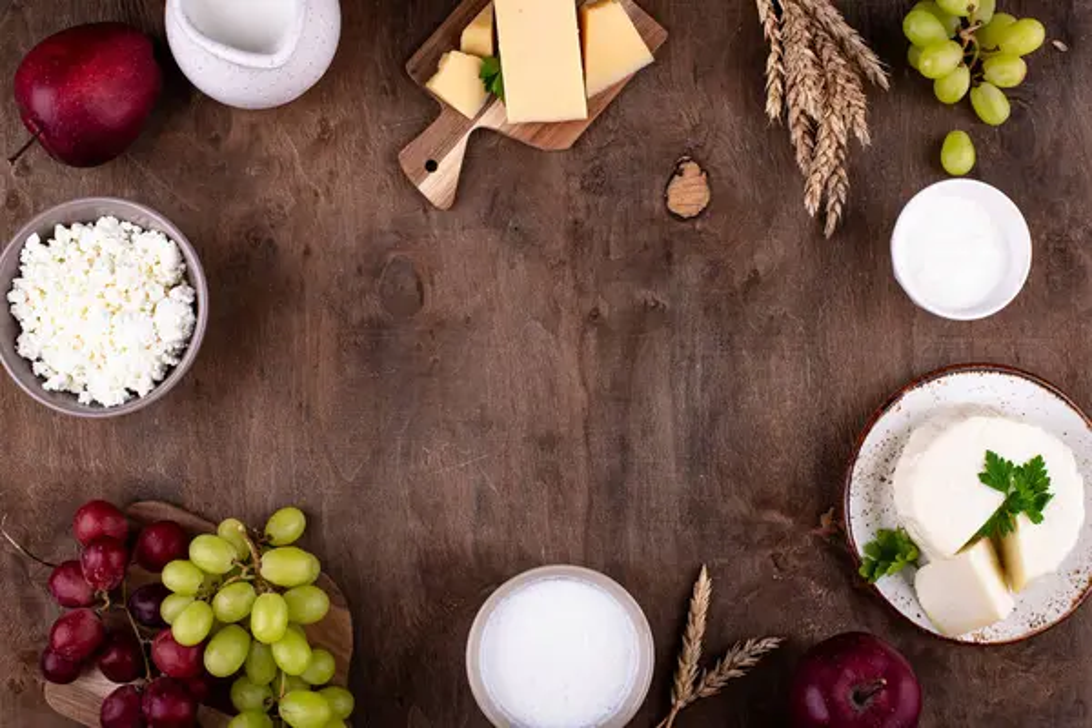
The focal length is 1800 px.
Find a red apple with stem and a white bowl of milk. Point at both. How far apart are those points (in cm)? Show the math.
Red apple with stem: at (88, 91), depth ≈ 88.6 cm
White bowl of milk: at (961, 250), depth ≈ 92.1 cm
Gap across the image ≈ 44.4 cm
Depth gap = 92.1 - 88.6 = 3.5 cm
Distance = sqrt(gap across the image^2 + depth gap^2) = sqrt(44.4^2 + 3.5^2) = 44.5 cm
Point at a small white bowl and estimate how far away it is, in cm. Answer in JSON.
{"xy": [1003, 224], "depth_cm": 92.3}
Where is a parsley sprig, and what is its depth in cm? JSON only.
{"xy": [1016, 492], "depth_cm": 89.1}
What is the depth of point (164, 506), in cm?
92.5
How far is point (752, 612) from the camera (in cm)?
93.8
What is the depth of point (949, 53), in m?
0.911
